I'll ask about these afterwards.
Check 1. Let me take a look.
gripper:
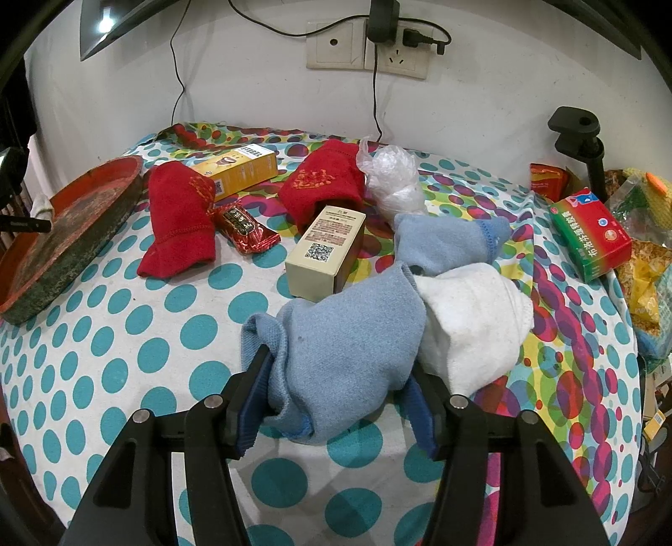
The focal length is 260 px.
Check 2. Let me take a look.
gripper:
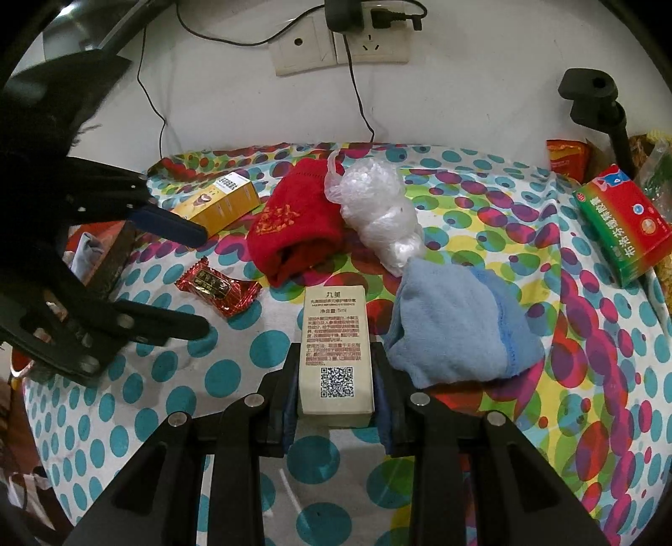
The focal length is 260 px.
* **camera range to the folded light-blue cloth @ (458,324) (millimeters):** 90
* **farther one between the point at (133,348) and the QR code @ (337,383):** point at (133,348)
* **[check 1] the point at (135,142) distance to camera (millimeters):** 424
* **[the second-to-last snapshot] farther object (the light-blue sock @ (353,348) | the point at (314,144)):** point at (314,144)
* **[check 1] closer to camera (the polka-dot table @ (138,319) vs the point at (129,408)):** point at (129,408)
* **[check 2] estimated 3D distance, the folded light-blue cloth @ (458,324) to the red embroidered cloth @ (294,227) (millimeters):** 101
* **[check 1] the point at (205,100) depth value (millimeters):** 336
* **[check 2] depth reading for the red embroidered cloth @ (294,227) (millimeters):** 145
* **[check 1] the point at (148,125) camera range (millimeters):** 386
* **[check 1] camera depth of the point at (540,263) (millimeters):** 184
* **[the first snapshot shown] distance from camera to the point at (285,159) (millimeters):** 294
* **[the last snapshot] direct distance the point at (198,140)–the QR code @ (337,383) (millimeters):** 461
